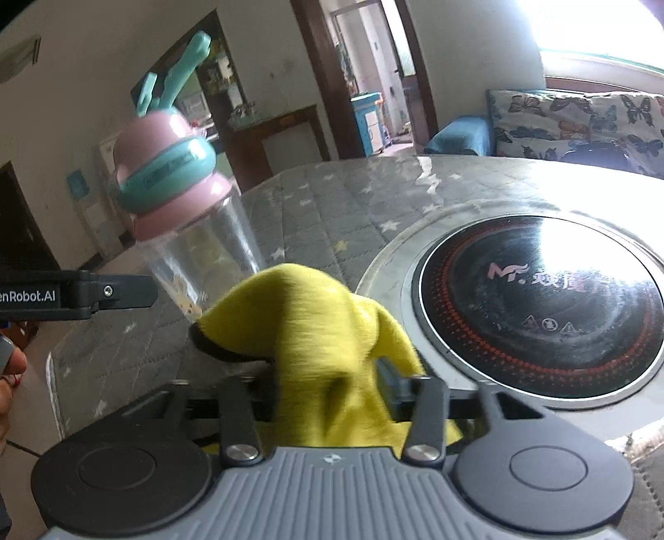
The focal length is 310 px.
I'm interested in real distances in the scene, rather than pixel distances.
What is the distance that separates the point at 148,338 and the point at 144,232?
17.7 cm

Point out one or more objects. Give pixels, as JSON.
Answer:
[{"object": "plush yellow cloth", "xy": [316, 332]}]

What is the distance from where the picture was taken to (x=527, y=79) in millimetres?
1264

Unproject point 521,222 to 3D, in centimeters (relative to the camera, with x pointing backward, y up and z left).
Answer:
(-27.9, 7.0, -19.8)

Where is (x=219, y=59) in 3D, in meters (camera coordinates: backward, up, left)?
(-2.198, 2.149, 1.060)

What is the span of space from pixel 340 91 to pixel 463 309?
243.8 cm

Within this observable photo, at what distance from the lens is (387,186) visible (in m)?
0.45

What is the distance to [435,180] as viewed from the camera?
42.2cm

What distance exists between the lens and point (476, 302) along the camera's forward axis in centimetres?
21.2

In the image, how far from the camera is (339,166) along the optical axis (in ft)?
2.04

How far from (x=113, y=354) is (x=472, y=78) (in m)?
2.12

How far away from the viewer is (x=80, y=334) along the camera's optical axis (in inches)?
14.03

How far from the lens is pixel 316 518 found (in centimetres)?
4.0

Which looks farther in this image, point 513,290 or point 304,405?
point 513,290

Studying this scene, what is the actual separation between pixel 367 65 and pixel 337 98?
1.56m

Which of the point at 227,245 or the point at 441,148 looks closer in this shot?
the point at 227,245

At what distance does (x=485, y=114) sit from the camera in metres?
1.54

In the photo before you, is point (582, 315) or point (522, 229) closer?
point (582, 315)
